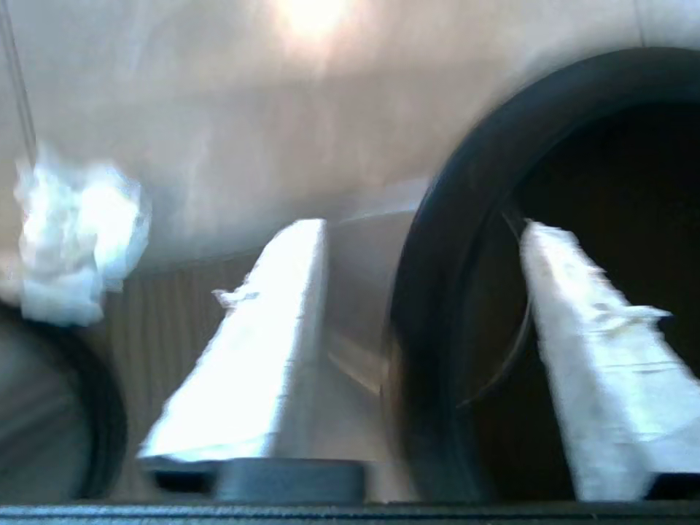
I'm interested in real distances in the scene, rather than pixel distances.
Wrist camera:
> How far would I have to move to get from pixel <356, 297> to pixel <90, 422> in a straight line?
9.7 in
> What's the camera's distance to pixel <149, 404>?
16.4 in
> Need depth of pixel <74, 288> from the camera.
15.6 in
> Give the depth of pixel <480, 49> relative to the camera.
18.8 in
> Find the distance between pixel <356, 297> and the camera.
17.7 in
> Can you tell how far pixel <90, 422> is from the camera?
15.9 in
